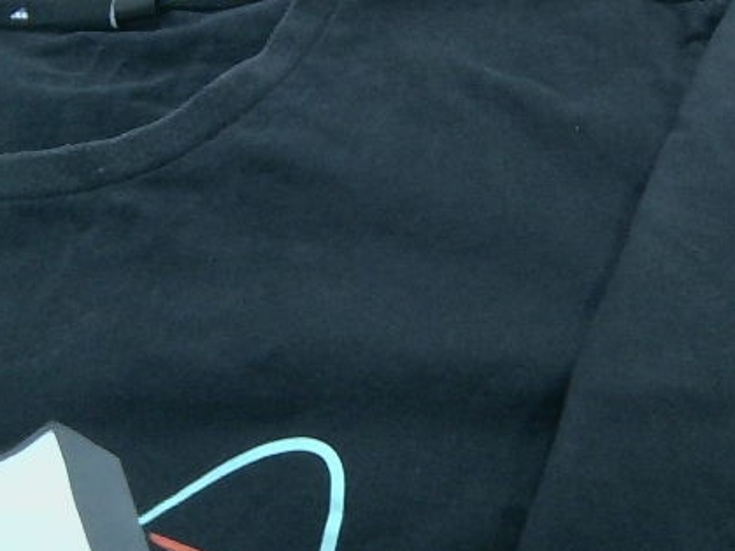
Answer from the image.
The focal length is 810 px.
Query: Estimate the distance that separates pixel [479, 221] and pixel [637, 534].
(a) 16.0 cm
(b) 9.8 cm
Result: (b)
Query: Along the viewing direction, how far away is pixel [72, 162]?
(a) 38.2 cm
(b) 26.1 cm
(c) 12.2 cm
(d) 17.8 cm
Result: (b)
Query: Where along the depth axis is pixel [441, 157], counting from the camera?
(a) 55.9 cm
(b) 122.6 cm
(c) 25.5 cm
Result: (c)
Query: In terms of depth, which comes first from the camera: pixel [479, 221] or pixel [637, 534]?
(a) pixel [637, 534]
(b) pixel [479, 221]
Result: (a)
